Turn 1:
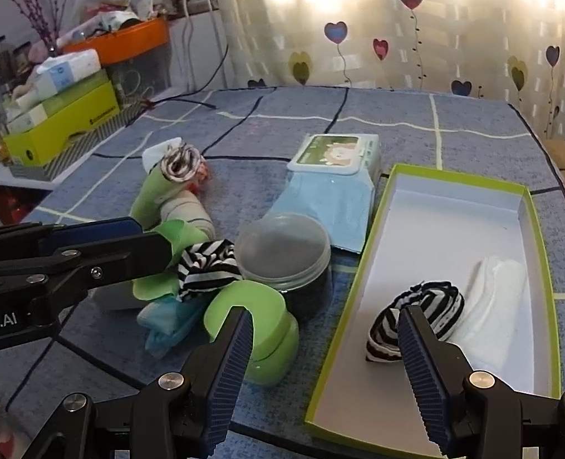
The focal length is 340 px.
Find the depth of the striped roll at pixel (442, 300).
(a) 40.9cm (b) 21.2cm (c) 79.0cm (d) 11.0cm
b
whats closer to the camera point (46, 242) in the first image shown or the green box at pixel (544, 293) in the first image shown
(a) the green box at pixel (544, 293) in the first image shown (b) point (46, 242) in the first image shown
b
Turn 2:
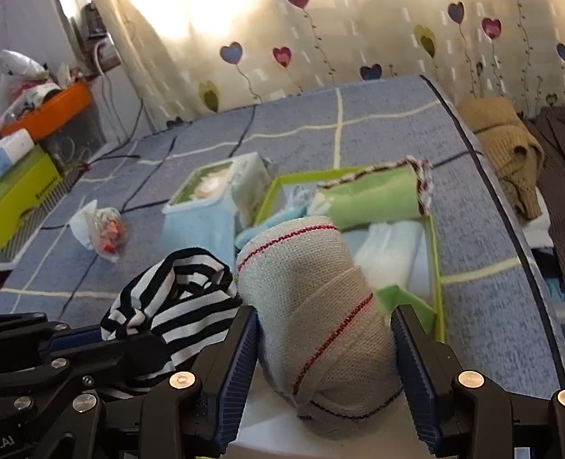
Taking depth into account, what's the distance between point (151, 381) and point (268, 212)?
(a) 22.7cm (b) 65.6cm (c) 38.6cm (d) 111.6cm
a
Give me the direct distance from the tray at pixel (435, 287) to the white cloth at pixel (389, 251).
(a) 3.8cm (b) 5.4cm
b
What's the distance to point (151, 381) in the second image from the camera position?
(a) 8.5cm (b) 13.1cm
b
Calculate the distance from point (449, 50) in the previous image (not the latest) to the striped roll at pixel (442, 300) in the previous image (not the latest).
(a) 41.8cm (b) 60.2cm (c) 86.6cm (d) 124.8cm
b
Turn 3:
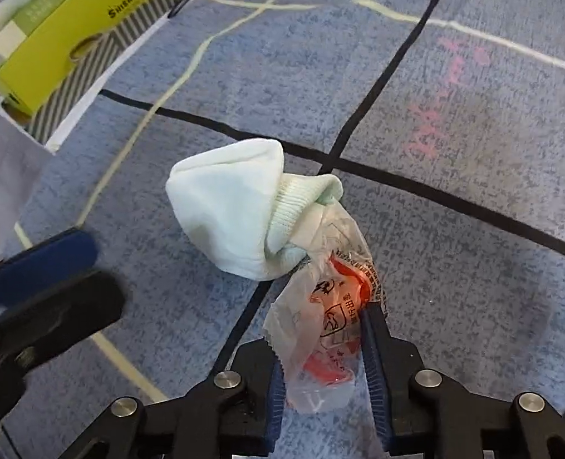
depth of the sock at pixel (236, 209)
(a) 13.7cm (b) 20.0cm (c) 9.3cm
a
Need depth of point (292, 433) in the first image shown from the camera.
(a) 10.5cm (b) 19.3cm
b
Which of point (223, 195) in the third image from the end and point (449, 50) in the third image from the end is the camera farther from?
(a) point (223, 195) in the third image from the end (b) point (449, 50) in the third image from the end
b
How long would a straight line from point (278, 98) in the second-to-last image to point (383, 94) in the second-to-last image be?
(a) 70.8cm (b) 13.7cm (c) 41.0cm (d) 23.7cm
d
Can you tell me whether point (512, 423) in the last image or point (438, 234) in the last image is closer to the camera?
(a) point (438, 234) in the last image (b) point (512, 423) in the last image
b
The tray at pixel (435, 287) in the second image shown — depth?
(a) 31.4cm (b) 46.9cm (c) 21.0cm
c
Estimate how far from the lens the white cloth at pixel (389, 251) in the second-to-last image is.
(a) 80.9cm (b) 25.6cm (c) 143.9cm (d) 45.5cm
b
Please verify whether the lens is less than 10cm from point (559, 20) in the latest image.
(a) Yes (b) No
b
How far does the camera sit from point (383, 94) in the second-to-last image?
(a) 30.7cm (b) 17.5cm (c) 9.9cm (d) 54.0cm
d
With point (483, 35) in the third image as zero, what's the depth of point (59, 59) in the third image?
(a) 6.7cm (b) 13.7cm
b
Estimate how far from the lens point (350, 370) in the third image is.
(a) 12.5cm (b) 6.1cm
a
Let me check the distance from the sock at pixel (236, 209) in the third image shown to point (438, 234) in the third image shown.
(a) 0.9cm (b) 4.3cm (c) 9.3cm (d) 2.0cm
c
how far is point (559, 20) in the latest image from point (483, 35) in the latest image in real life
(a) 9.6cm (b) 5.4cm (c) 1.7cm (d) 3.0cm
a
